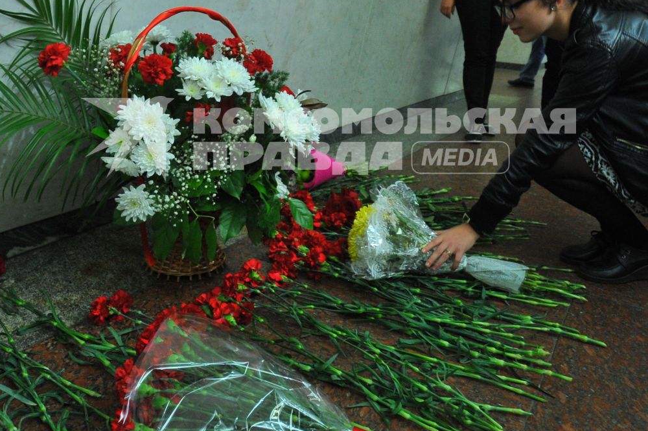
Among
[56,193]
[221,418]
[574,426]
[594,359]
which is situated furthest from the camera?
[56,193]

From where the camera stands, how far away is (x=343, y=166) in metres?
2.61

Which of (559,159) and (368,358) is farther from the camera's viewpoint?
(559,159)

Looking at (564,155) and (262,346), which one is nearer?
(262,346)

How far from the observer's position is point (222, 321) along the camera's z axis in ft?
4.73

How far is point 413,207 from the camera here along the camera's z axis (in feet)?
6.61

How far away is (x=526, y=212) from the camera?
261 centimetres

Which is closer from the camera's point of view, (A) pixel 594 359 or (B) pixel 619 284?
(A) pixel 594 359

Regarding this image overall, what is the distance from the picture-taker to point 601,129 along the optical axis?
6.07ft

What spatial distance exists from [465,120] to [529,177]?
7.37 ft

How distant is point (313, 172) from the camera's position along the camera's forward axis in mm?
2268

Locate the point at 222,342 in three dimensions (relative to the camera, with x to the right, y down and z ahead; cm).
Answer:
(-21, 25, 125)

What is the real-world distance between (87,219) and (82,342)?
2.42 ft

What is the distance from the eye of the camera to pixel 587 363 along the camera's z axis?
5.20 ft

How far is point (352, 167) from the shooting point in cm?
267

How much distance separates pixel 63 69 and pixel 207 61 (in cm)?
46

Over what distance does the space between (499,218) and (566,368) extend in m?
0.44

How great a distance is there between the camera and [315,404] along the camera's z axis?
1.19 metres

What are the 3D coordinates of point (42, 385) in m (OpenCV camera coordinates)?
(-0.59, 0.35, 1.30)

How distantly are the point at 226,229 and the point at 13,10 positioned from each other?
847 mm

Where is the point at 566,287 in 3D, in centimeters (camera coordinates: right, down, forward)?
(76, 22, 191)

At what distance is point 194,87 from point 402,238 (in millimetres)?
771

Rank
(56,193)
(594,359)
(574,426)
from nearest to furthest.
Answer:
(574,426) < (594,359) < (56,193)
